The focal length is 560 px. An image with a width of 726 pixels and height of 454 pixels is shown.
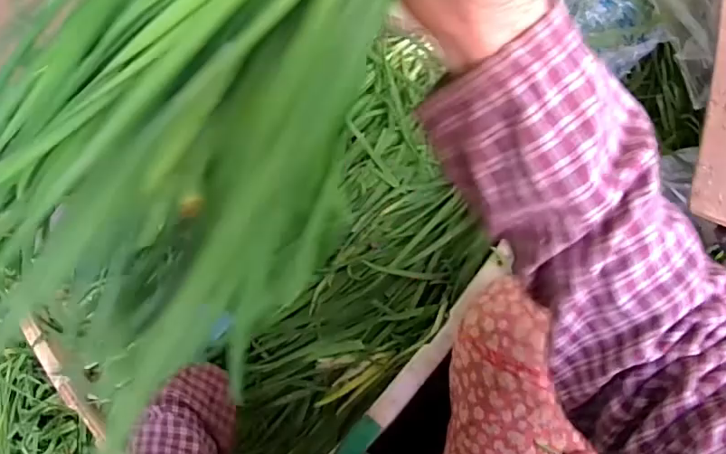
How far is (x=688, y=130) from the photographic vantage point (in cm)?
83.7

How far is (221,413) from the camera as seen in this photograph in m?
0.559

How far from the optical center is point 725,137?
1.957 feet

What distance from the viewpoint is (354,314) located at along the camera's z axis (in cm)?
61.4

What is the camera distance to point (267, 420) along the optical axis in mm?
562
